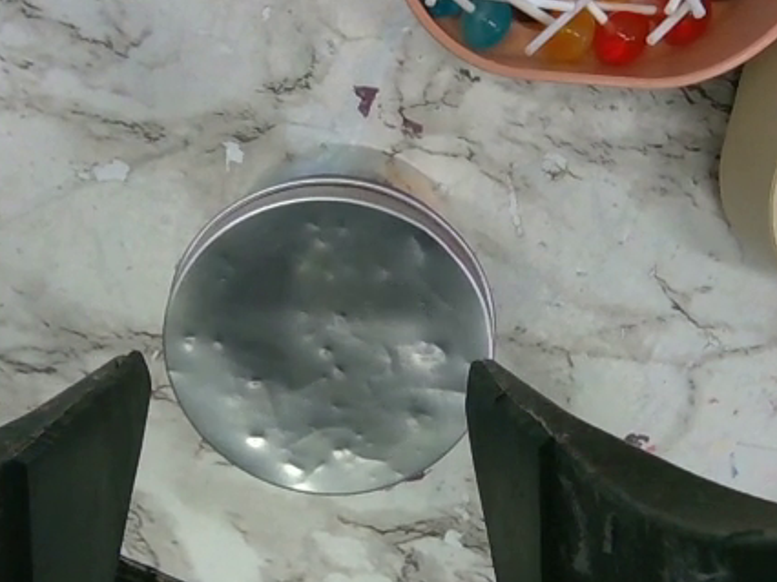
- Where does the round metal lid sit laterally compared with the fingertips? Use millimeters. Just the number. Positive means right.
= 5
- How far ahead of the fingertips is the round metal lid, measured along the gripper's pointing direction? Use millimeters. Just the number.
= 25
